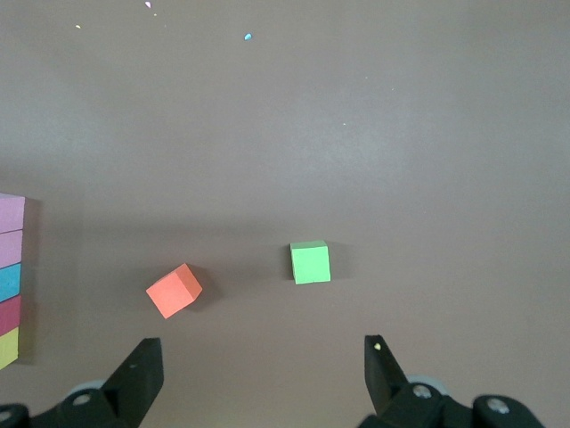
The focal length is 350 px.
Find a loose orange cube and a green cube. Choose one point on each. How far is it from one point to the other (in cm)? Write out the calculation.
Loose orange cube: pixel (175, 290), depth ≈ 57.8 cm
Green cube: pixel (311, 262), depth ≈ 56.5 cm
Gap in the image plane ≈ 23.3 cm
Depth gap = 57.8 − 56.5 = 1.3 cm
Total distance = √(gap in the image plane² + depth gap²) = √(23.3² + 1.3²) = 23.3 cm
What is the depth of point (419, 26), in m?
0.579
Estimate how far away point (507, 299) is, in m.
0.632
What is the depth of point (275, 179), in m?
0.609
